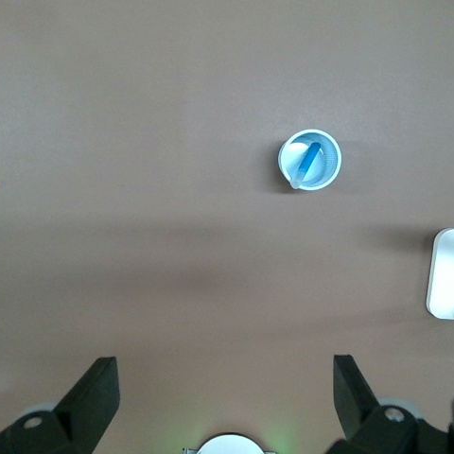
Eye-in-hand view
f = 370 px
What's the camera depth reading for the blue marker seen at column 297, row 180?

~22.3 in.

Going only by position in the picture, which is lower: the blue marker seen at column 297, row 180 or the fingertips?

The fingertips.

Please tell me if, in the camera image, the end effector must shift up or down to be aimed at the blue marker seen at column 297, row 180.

Up.

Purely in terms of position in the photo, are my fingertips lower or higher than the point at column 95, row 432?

Higher.

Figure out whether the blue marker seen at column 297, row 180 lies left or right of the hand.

Right.

